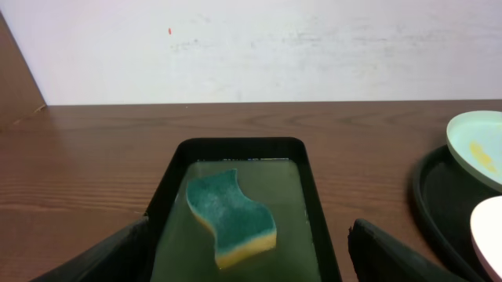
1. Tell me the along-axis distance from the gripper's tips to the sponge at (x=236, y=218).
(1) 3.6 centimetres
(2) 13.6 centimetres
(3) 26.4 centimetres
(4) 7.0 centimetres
2
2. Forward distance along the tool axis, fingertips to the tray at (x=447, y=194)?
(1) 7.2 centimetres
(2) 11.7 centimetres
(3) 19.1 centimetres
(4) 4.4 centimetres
3
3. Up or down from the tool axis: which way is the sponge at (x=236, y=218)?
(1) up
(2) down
2
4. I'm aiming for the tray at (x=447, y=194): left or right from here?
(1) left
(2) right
2
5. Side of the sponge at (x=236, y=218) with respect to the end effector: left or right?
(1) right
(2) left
2
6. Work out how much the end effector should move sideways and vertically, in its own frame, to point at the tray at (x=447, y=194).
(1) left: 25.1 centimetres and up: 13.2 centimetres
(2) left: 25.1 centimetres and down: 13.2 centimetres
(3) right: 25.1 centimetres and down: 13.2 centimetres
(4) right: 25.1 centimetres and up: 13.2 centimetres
3
